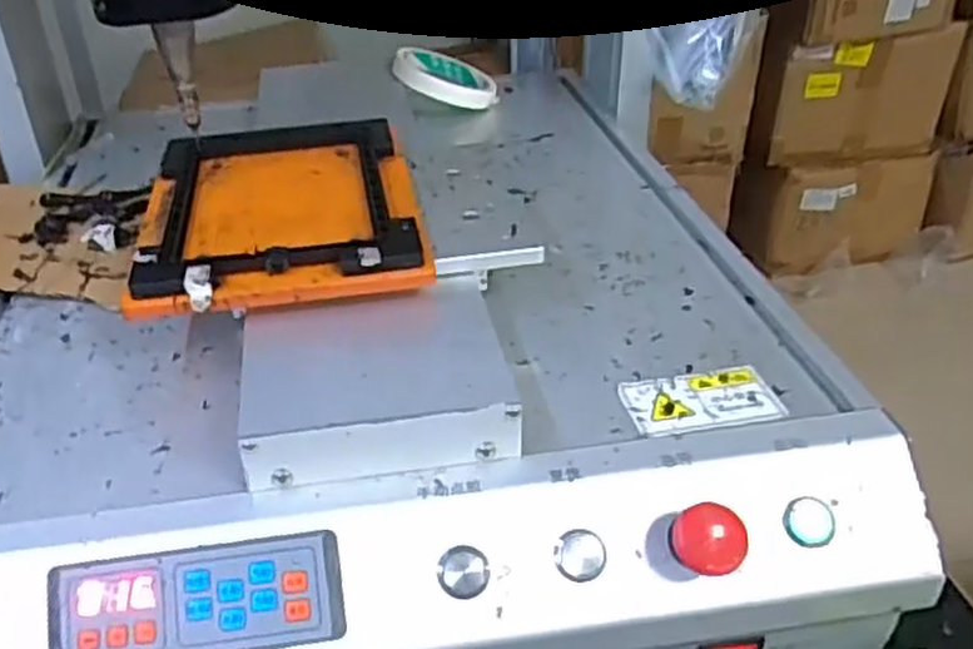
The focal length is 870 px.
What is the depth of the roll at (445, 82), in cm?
74.0
